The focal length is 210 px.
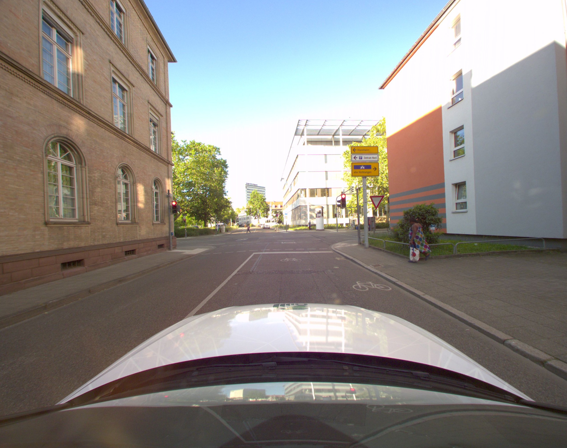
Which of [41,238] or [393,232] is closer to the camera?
[41,238]

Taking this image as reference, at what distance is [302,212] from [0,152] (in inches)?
1698

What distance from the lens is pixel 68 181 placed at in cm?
767

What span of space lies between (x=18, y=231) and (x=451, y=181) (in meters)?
17.1

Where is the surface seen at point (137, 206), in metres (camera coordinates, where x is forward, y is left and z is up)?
(10.98, 7.75, 0.82)

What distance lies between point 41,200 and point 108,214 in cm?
265

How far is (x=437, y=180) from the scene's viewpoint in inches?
484

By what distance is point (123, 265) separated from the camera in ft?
28.9

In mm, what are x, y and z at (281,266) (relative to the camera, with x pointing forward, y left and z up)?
(7698, 219, -1572)

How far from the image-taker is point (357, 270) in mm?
6977

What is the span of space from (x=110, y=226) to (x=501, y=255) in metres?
15.0

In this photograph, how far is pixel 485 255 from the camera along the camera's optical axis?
7.43 meters

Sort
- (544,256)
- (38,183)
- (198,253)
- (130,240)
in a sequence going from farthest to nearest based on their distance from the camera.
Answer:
(198,253), (130,240), (544,256), (38,183)

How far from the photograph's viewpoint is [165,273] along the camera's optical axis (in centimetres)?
764

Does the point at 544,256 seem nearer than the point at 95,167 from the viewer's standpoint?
Yes

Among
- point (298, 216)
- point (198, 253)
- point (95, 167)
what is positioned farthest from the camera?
point (298, 216)

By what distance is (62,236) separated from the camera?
6.86m

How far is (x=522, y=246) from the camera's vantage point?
7739 millimetres

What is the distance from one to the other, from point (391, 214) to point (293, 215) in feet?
138

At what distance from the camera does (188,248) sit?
15.6 meters

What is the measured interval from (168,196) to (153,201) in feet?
3.73

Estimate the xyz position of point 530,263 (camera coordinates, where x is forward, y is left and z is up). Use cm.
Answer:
(600, -686, -114)

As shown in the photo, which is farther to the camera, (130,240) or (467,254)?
(130,240)
